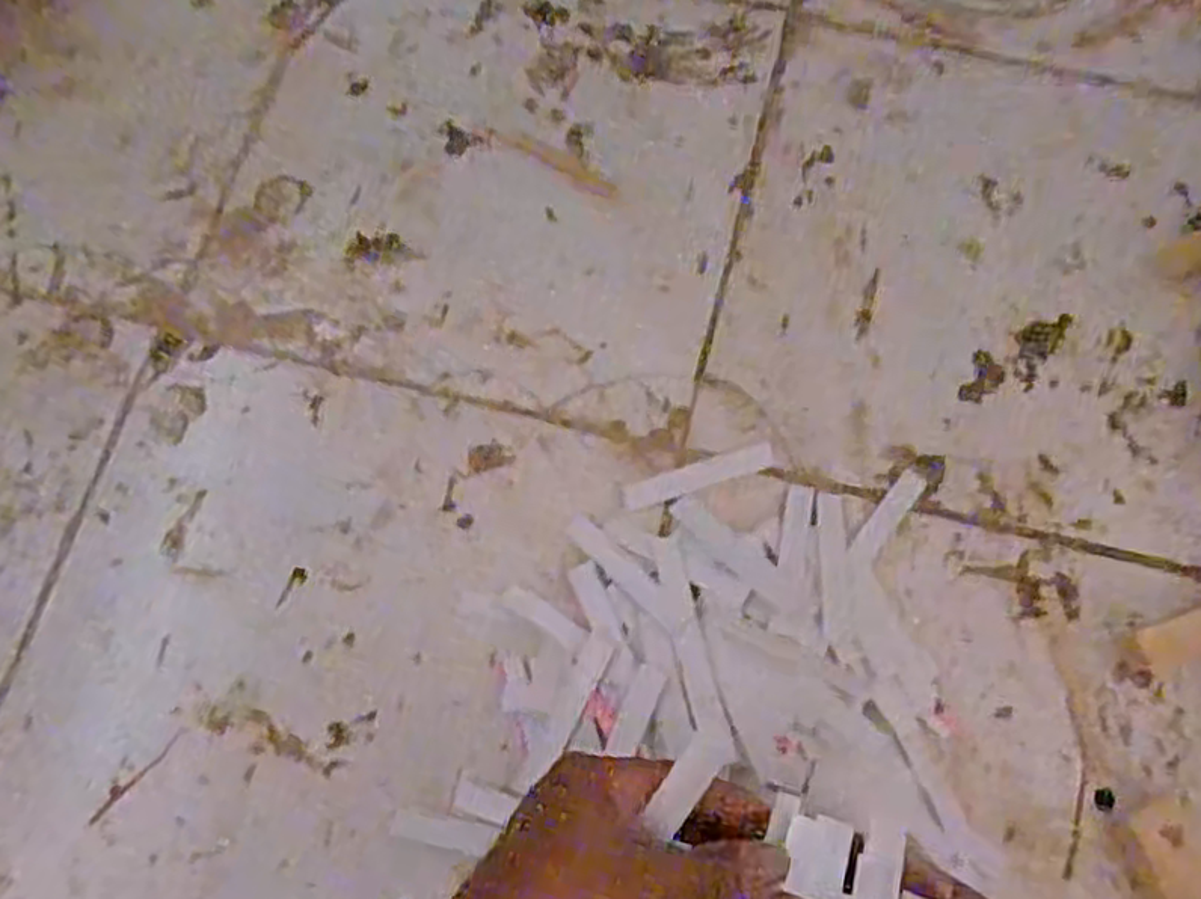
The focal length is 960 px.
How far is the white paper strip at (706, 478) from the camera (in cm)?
50.5
